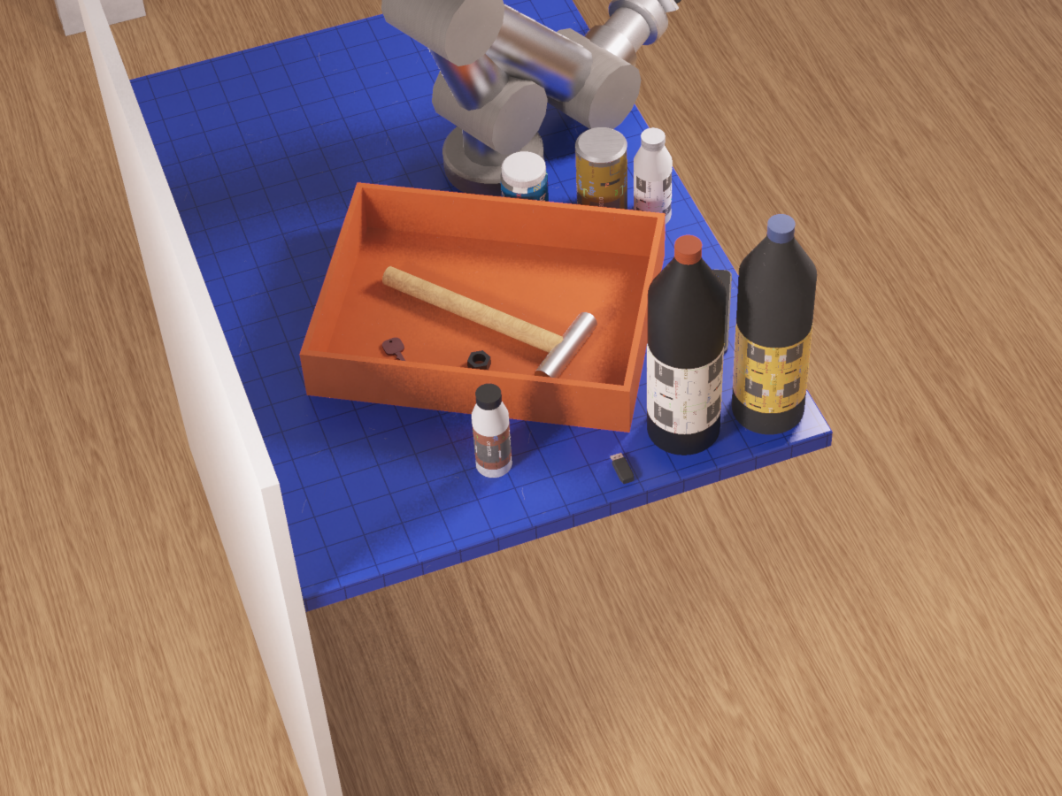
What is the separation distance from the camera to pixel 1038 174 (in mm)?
3993

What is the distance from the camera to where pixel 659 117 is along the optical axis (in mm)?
4135

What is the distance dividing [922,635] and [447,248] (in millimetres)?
1070

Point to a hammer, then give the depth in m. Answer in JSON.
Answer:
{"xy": [501, 321], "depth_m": 2.661}

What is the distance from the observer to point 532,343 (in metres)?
2.648

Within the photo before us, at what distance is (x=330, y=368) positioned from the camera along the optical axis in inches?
101.63

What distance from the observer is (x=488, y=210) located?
2.746 metres

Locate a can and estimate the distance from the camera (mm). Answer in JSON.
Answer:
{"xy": [602, 168], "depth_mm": 2714}

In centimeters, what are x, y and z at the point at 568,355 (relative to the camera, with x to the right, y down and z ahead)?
(4.6, -5.1, 262.4)

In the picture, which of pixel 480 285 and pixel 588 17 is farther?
pixel 588 17

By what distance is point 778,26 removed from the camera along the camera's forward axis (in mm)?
4297

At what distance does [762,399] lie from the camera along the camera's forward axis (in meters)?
2.514

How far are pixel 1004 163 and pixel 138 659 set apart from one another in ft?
6.055

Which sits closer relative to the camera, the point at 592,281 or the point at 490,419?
the point at 490,419

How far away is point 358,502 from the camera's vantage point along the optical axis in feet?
8.258

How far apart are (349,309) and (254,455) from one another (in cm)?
47.3

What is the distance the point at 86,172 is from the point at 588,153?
1665 millimetres

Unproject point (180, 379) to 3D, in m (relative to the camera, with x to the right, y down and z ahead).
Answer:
(-0.529, -0.027, 3.240)

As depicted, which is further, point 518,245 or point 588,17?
point 588,17
